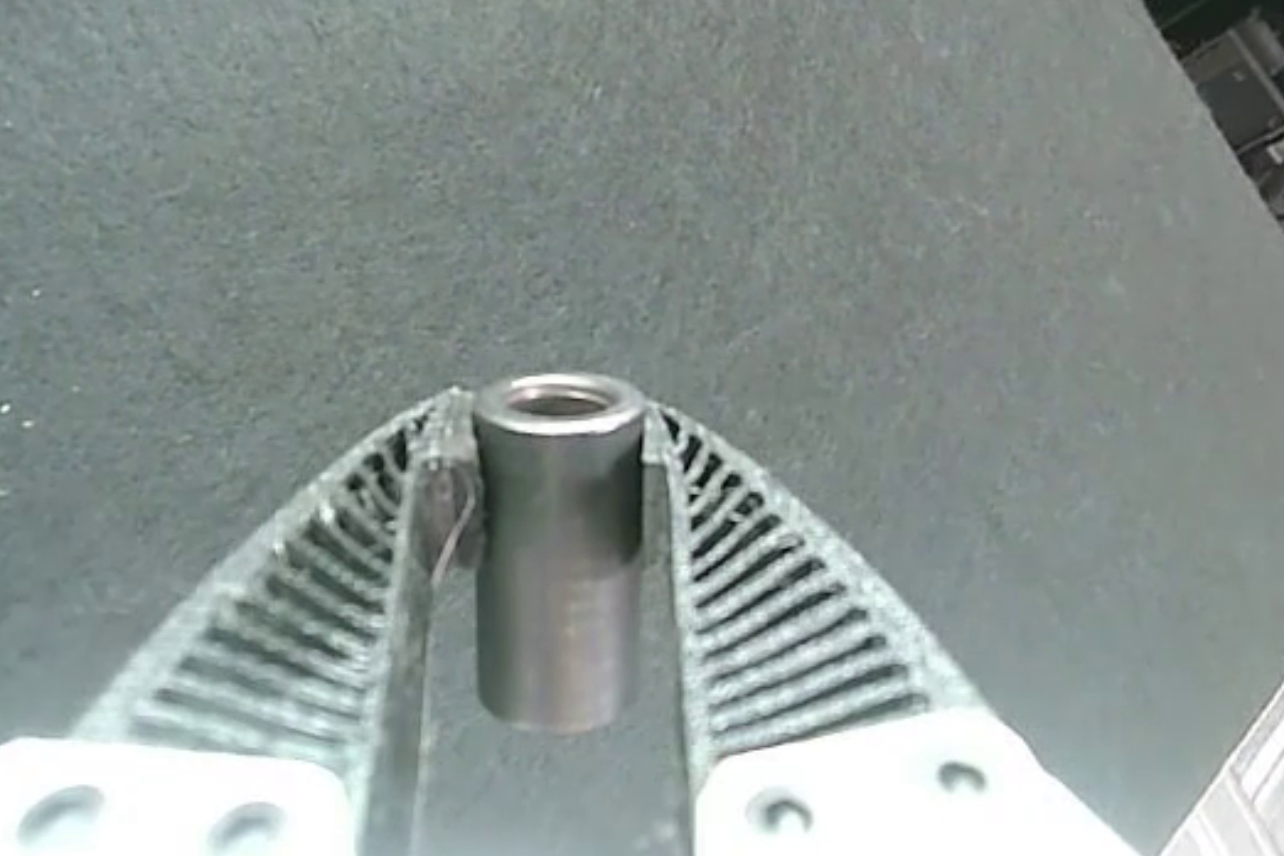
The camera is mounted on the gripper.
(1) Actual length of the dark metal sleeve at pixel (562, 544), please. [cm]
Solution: 4.1
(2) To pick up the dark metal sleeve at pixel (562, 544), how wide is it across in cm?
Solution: 1.8
